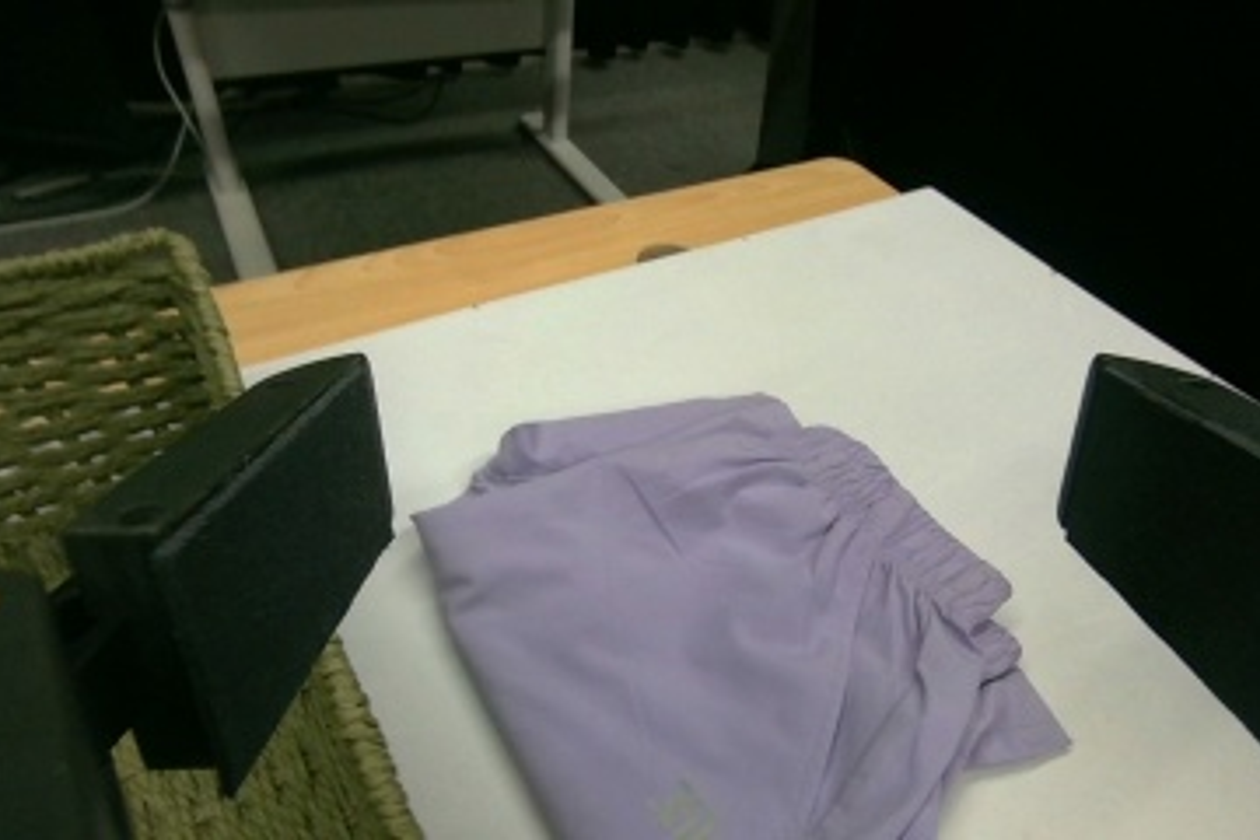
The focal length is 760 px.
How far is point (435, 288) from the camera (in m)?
0.475
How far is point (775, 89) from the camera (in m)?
1.478
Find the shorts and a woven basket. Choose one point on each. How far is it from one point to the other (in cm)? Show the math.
Shorts: at (719, 614), depth ≈ 30.9 cm
Woven basket: at (50, 369), depth ≈ 25.7 cm
Gap in the image plane ≈ 25.0 cm
Depth gap = 30.9 - 25.7 = 5.2 cm
Straight-line distance = sqrt(gap in the image plane^2 + depth gap^2) = sqrt(25.0^2 + 5.2^2) = 25.5 cm
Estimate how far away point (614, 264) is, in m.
0.518
